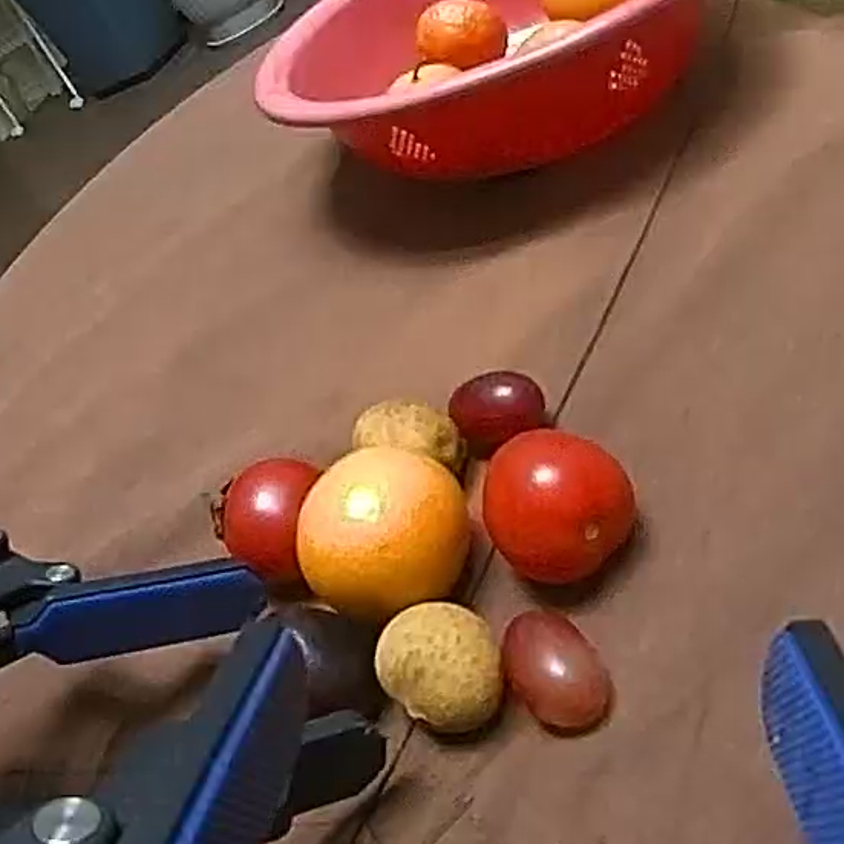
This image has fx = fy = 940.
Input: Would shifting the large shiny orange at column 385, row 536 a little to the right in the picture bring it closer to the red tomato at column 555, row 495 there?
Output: yes
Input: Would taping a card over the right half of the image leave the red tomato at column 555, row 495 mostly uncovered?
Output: no
